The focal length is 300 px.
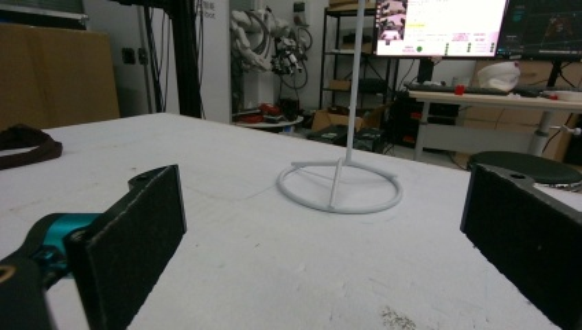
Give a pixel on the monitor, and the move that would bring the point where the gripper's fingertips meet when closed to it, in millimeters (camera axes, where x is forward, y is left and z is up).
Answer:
(439, 25), offset (1376, -743, 713)

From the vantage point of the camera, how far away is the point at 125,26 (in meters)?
2.041

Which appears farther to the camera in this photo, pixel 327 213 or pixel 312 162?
pixel 312 162

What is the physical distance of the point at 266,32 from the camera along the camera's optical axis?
3.001m

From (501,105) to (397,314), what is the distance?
134.8 cm

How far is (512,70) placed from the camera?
4.745 ft

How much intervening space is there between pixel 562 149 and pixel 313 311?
244.6cm

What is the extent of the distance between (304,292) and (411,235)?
110 millimetres

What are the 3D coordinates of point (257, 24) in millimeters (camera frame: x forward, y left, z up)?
(2929, 327, 1394)

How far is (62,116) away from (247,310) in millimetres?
1946

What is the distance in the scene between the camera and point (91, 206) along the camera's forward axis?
271mm

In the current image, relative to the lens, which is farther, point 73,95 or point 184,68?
point 73,95

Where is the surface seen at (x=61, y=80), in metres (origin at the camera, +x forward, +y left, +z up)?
(1.607, 1.249, 0.463)

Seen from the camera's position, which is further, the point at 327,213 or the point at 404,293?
the point at 327,213

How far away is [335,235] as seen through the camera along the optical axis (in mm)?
238

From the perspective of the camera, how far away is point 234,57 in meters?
2.904

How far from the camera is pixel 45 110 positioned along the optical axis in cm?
156.7

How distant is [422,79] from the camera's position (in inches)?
66.27
